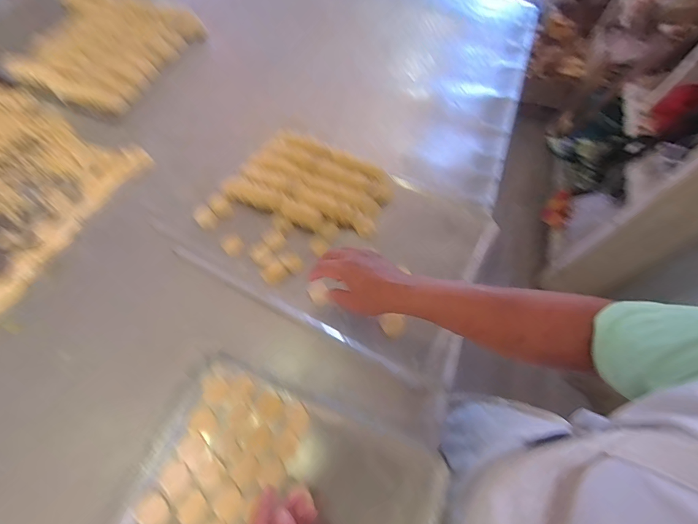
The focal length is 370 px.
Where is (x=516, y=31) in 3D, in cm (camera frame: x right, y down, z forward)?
(41.8, -57.6, 91.6)

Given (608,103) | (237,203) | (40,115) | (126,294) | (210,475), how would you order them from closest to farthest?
1. (210,475)
2. (126,294)
3. (237,203)
4. (40,115)
5. (608,103)

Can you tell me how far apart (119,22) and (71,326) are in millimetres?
696

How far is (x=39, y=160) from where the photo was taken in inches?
26.34

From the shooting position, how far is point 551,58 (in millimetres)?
1732

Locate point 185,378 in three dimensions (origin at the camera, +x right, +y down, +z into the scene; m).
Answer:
(-0.212, 0.151, 0.476)

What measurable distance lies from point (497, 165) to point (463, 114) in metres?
0.18

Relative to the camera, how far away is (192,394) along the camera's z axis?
1.524 feet

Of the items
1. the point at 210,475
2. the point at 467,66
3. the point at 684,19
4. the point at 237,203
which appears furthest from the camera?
the point at 684,19

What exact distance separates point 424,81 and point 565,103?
3.530 ft

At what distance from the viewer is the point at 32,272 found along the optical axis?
571mm

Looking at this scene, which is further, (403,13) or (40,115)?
(403,13)

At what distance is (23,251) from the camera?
58.2 centimetres

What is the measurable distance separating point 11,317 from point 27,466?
0.22 metres

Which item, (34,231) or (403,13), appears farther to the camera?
(403,13)

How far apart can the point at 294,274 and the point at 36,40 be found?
2.560 ft

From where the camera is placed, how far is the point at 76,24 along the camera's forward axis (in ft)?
2.64

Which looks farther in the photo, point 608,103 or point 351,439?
point 608,103

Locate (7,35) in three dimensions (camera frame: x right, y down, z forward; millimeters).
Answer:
(-728, -482, 782)

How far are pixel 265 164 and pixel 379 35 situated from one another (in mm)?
509

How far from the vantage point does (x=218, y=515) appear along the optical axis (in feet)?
1.35

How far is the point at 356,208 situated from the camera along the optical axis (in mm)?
629

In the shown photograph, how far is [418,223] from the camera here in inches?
25.06
